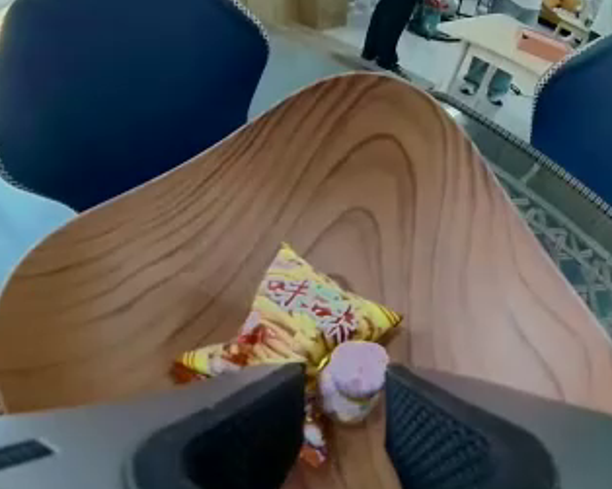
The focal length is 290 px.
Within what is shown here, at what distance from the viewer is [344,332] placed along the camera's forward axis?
5.16 inches

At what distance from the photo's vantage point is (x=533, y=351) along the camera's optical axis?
11.0cm

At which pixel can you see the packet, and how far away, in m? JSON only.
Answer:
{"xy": [291, 316], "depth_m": 0.129}

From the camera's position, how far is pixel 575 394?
8.3 cm

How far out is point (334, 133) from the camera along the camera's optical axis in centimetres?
17.9

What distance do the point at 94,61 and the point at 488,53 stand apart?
137.8 cm

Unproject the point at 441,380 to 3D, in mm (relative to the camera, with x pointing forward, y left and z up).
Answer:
(88, -44, -47)

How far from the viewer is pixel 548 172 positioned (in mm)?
251

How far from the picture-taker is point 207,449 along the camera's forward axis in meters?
0.068

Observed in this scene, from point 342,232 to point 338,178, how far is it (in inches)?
1.43

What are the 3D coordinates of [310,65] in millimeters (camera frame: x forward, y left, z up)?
(2012, -9, 1354)

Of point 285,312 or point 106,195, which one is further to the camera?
point 106,195

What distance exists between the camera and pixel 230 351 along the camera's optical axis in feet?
0.420

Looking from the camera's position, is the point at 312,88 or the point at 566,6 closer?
the point at 312,88

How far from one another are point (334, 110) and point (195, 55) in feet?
1.301

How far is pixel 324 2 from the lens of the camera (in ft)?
8.138

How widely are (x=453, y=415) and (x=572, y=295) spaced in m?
0.092

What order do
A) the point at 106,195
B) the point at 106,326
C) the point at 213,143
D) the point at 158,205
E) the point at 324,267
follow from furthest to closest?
the point at 213,143, the point at 106,195, the point at 324,267, the point at 158,205, the point at 106,326
